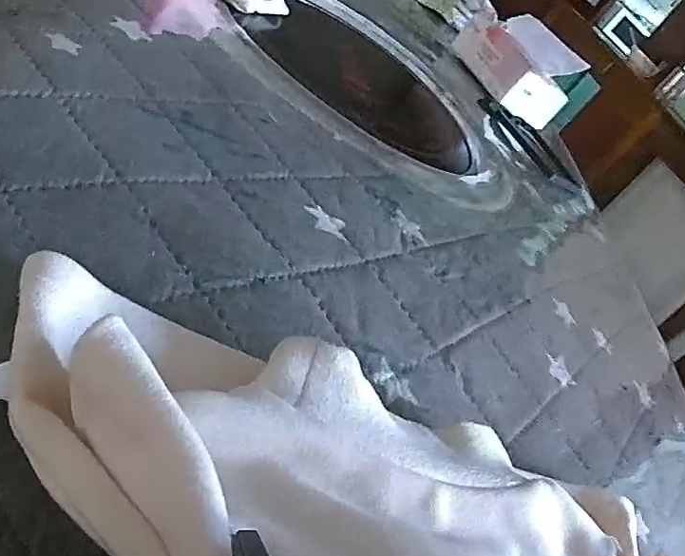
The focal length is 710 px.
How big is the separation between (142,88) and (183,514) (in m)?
0.25

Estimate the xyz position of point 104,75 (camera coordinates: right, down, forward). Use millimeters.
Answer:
(-106, -97, 308)

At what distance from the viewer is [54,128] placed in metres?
0.26

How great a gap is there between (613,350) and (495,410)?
8.34 inches

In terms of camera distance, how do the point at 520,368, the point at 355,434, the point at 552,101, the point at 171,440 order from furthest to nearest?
the point at 552,101, the point at 520,368, the point at 355,434, the point at 171,440

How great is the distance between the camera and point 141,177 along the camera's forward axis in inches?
10.63

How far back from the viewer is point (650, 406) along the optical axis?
47.4 cm

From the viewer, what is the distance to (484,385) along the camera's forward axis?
12.96 inches

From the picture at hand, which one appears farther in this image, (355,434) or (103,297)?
(355,434)

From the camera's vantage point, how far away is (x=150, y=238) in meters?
0.25

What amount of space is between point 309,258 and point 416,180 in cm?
17.0

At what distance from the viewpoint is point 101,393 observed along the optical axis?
0.441ft

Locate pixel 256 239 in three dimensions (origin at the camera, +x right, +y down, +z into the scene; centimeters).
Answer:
(-3.5, -1.6, 28.9)

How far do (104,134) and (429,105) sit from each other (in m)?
0.38

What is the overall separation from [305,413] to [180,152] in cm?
15.4

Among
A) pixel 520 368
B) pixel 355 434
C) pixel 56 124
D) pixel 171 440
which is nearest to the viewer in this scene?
pixel 171 440

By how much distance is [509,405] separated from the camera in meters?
0.34

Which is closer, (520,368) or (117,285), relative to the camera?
(117,285)

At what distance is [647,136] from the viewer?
1.78 meters

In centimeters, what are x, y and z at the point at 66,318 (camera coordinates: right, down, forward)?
(-6.6, 0.9, 16.1)

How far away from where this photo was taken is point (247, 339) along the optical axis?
0.24 meters

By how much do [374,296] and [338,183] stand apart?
8.1cm

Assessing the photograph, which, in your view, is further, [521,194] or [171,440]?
[521,194]
